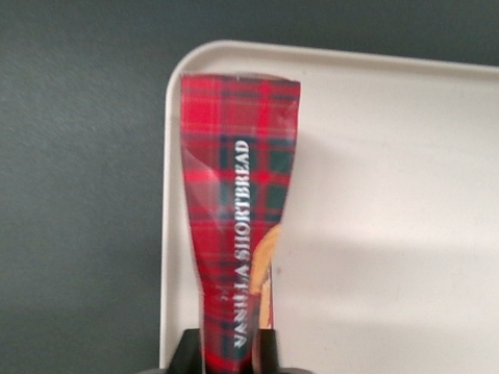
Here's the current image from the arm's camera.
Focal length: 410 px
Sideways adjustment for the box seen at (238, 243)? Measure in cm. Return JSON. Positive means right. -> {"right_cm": 0.6}
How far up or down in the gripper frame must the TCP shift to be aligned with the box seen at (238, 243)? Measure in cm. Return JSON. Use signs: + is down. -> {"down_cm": -4.9}
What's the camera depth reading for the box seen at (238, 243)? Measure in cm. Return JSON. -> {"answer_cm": 12.7}
